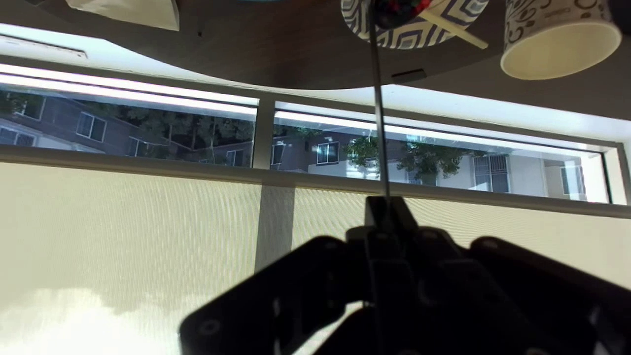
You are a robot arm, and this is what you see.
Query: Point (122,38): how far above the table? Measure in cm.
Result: 0.0 centimetres
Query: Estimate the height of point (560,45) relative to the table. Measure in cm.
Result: 9.6 centimetres
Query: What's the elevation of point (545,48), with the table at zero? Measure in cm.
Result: 9.7 centimetres
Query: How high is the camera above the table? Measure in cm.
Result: 29.5 centimetres
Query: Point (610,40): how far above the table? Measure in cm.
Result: 10.4 centimetres
